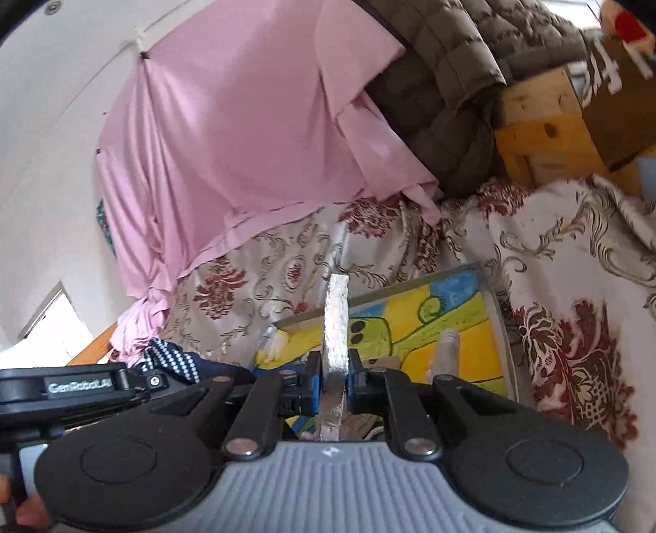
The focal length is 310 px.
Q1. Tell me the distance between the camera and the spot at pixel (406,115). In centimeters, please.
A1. 58.3

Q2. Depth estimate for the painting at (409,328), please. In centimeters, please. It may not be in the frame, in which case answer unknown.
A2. 38.1

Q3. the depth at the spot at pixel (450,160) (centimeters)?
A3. 54.5

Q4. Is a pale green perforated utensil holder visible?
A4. No.

